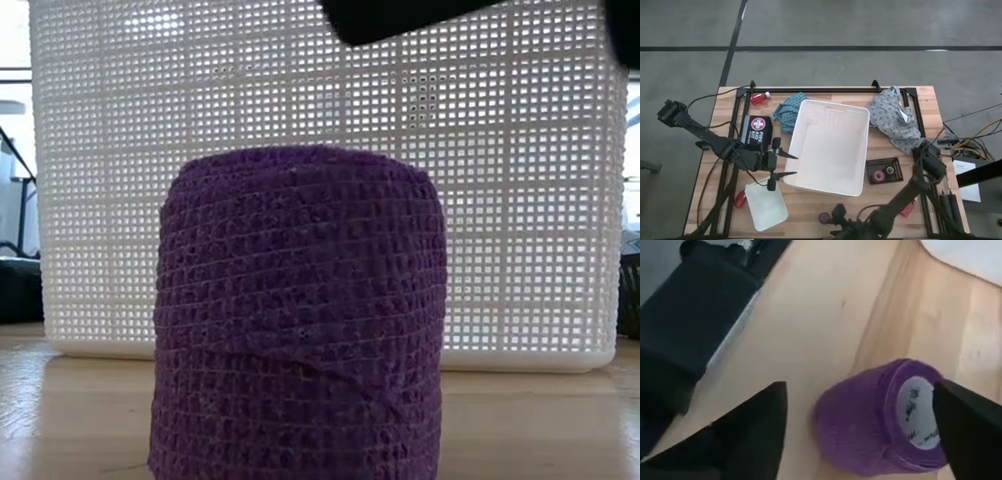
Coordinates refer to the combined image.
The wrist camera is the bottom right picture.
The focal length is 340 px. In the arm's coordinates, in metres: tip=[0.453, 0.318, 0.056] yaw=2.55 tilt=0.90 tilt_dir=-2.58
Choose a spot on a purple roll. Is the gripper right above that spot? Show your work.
Purple roll: pixel (881, 416)
Spot straight below the gripper: (798, 434)
Offset right in the image ≈ 0.014 m
Offset up in the image ≈ -0.001 m
Image right, in the arm's axes = (cos(yaw), sin(yaw)) = (cos(2.55), sin(2.55)) = (-0.830, 0.558)
Image up, in the arm's axes = (-sin(yaw), cos(yaw)) = (-0.558, -0.830)
Move = offset right · image right + offset up · image up = 0.014 · (-0.830, 0.558) + (-0.001) · (-0.558, -0.830) = (-0.011, 0.009) m
New position = tip + move = (0.453, 0.318) + (-0.011, 0.009) = (0.442, 0.327) m
Distance to move = √((-0.011)² + 0.009²) = 0.014 m
Lined up (within 0.02 m)? 0.014 < 0.02, so yes
